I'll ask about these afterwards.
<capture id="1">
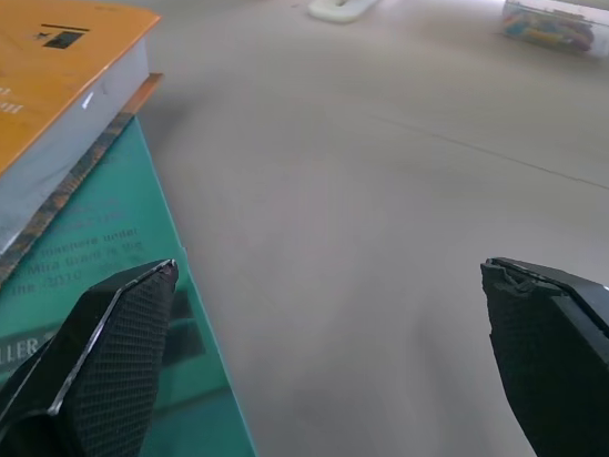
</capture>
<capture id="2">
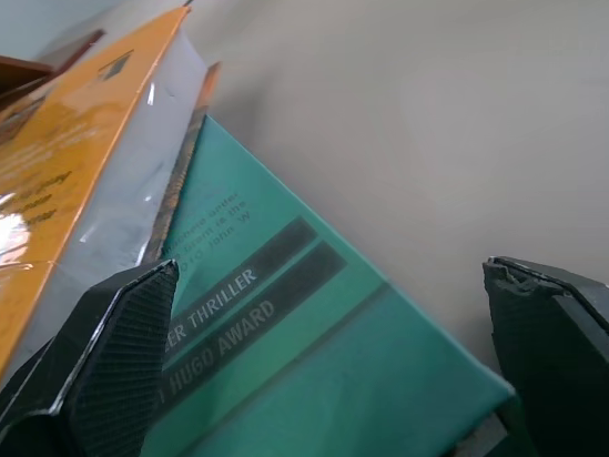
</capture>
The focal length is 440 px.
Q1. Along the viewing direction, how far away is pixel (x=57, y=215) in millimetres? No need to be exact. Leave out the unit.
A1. 120

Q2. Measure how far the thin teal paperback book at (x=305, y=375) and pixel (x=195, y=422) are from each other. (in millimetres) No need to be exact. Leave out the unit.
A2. 26

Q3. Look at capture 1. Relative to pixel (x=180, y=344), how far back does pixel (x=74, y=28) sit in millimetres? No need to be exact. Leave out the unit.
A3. 58

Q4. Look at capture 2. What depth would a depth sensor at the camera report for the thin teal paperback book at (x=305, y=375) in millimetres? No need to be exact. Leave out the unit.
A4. 91

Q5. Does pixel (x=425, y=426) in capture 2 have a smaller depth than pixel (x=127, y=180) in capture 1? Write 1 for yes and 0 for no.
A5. 1

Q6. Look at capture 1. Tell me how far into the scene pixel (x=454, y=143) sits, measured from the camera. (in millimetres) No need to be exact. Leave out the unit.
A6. 238

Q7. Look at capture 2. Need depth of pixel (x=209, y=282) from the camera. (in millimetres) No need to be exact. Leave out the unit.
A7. 115

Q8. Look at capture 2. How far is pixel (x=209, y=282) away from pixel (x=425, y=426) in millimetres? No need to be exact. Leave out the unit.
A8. 64

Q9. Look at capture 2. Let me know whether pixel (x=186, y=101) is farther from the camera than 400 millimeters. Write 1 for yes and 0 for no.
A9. 0

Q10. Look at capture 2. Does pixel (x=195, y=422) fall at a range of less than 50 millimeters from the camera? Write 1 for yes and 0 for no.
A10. 0

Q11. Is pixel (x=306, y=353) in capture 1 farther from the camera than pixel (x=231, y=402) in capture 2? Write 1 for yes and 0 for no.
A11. 1

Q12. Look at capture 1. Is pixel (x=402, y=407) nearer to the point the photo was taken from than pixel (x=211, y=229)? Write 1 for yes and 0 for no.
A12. 1

